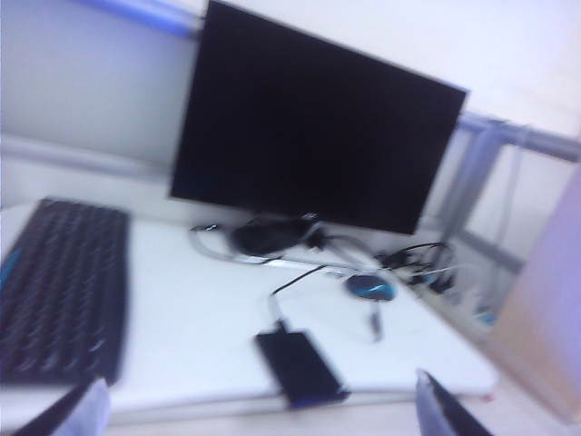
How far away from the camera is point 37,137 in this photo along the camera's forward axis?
714mm

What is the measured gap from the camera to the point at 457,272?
3.320ft

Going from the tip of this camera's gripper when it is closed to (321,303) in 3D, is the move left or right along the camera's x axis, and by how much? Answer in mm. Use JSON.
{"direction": "right", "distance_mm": 49}

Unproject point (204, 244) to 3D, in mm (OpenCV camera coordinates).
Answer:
(-176, 48, 775)

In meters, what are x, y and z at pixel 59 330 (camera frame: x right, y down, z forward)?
(-0.244, 0.114, 0.424)

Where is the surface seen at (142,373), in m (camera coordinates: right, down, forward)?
(-0.162, 0.162, 0.434)

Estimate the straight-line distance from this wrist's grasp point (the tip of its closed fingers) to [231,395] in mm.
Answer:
405

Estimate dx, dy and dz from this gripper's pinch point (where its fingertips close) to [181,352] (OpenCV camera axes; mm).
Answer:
(-127, 118, 386)

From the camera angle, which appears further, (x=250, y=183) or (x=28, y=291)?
(x=250, y=183)

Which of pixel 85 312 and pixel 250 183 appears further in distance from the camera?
pixel 250 183

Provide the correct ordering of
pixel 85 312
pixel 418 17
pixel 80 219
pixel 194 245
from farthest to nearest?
pixel 418 17, pixel 194 245, pixel 80 219, pixel 85 312

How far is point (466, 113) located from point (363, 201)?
1.244 ft

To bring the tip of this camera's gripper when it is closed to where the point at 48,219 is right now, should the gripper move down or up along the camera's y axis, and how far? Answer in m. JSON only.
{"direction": "up", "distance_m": 0.038}

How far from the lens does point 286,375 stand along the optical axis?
0.477m

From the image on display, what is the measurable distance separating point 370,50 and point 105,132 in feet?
1.821

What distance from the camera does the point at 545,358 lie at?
0.732 m

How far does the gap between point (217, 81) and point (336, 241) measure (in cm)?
48.3

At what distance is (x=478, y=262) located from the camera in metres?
1.020

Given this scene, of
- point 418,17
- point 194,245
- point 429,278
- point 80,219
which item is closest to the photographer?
point 80,219

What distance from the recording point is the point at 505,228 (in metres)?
0.981

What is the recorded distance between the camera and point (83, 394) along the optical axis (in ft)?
0.279

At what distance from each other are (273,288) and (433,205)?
59.2 centimetres

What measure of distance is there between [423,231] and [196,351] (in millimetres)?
758

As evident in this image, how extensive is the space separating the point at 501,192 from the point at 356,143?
439 mm

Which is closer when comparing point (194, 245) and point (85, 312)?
point (85, 312)

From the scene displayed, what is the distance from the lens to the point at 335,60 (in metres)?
0.725

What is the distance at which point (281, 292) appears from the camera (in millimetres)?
689
